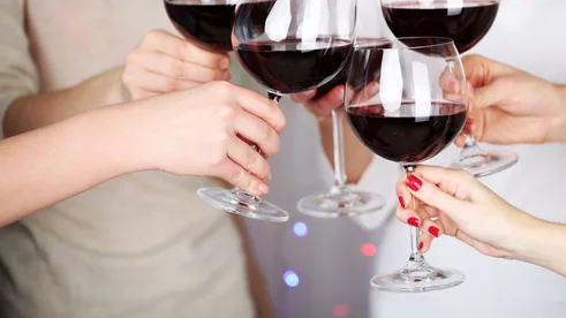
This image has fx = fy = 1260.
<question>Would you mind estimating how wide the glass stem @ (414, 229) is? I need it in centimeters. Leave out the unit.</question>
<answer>0.7</answer>
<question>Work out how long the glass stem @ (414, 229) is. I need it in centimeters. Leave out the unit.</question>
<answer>7.6</answer>
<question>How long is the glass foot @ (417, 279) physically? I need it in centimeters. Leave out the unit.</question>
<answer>7.2</answer>
